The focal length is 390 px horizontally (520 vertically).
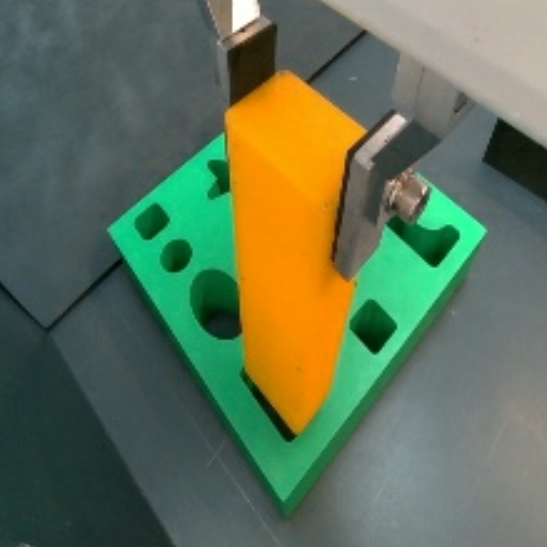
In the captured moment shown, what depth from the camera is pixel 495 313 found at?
1.123 ft

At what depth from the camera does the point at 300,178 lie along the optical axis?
123 millimetres

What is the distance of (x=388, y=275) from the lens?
0.31 m

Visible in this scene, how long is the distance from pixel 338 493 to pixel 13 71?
0.38 m

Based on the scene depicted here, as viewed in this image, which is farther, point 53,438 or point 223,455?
point 223,455

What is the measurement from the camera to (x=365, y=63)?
0.51 meters

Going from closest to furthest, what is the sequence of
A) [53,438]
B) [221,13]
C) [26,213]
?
[221,13], [53,438], [26,213]

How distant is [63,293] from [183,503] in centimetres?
18.7

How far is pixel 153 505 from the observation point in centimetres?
29.0

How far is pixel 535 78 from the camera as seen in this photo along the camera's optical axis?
0.06 metres

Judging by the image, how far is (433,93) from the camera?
8.9 cm

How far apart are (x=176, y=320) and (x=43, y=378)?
0.11 m

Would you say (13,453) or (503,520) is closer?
(13,453)

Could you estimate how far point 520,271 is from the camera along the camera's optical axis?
0.36 meters

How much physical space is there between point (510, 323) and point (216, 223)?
0.864 feet

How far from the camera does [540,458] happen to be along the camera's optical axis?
0.29m

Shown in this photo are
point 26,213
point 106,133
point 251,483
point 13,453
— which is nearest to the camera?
point 13,453

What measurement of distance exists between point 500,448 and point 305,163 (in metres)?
0.26

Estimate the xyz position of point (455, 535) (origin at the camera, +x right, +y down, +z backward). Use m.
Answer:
(0.127, 0.137, -0.270)

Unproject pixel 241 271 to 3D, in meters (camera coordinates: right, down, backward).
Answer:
(-0.015, -0.001, -0.183)

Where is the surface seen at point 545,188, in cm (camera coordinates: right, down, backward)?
(27.1, -6.3, -38.7)

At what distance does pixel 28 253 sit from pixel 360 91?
38.8 cm

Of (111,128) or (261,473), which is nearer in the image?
(261,473)
